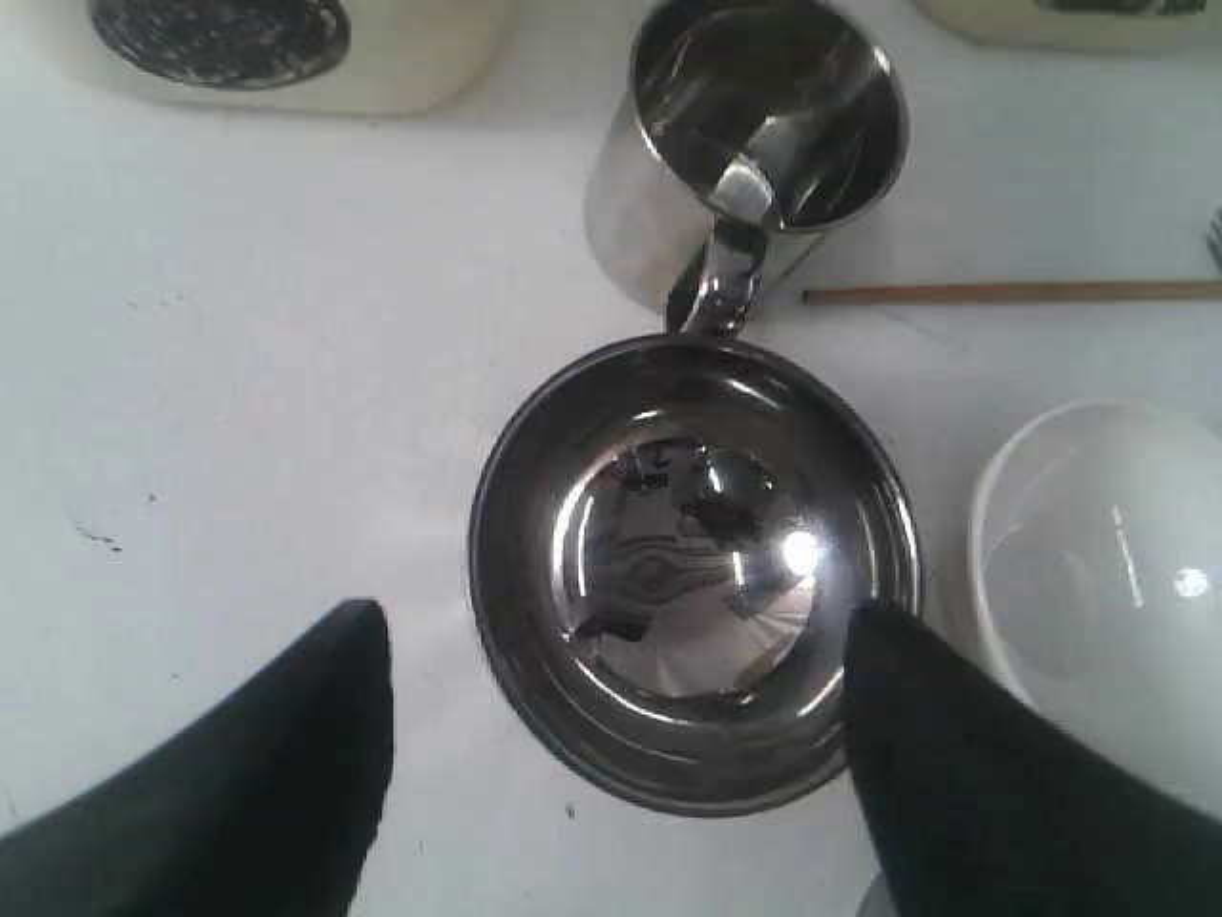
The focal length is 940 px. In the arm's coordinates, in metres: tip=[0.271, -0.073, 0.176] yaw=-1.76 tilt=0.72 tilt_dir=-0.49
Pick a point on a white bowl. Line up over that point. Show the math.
White bowl: pixel (1096, 511)
Going straight down, the gripper lands at: (470, 703)
Gap right in the picture ≈ 0.203 m
Gap up in the picture ≈ 0.062 m
Picture right, in the arm's axes = (cos(yaw), sin(yaw)) = (cos(-1.76), sin(-1.76)) = (-0.188, -0.982)
Picture up, in the arm's axes = (-sin(yaw), cos(yaw)) = (0.982, -0.188)
Move = gap right × picture right + gap up × picture up = 0.203 × (-0.188, -0.982) + 0.062 × (0.982, -0.188) = (0.023, -0.211) m
Goal = tip + move = (0.271, -0.073) + (0.023, -0.211) = (0.294, -0.284) m
Length of the move = √(0.023² + (-0.211)²) = 0.212 m
Lined up before moving (within 0.02 m)? 0.212 ≥ 0.02, so no
